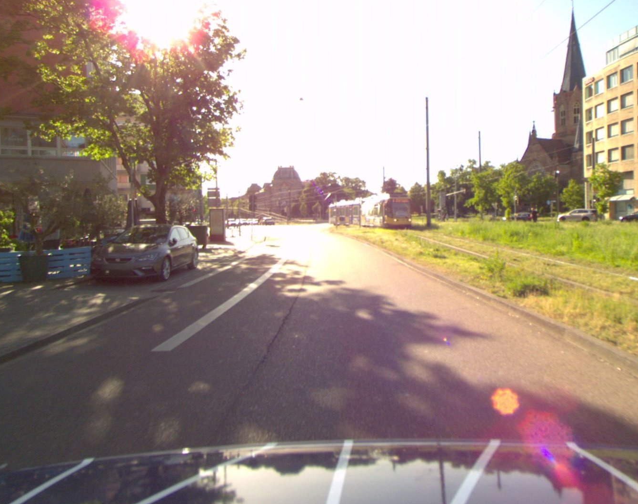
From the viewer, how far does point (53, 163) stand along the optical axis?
27639mm

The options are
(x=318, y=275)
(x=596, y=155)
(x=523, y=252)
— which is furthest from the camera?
(x=596, y=155)

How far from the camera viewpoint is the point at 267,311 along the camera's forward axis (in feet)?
26.2

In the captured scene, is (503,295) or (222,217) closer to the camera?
(503,295)

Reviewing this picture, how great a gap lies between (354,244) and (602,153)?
5643cm

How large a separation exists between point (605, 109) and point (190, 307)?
7031cm

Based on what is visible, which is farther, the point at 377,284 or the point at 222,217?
the point at 222,217

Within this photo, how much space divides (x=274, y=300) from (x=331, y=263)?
6111 millimetres

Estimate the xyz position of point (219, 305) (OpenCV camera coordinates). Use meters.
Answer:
(-1.91, 1.04, 8.82)

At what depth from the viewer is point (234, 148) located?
23368 mm

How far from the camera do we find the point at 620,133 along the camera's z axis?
5599cm

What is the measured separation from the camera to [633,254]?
1129 cm

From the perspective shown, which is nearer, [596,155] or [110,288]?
[110,288]

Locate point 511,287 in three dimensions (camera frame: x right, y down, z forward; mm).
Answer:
(3684, 667, 8013)

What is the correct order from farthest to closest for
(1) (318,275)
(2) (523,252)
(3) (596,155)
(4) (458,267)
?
(3) (596,155), (2) (523,252), (1) (318,275), (4) (458,267)

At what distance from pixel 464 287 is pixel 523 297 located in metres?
1.83

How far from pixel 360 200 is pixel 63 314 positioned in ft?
129

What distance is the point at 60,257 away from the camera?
12500mm

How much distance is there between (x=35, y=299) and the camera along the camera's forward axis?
9.75m

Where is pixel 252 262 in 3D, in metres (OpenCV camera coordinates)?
(-2.44, 0.37, 16.77)

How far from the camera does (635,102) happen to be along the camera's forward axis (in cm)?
5294

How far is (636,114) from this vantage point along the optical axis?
53045 mm

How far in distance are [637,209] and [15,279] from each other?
65.7 metres
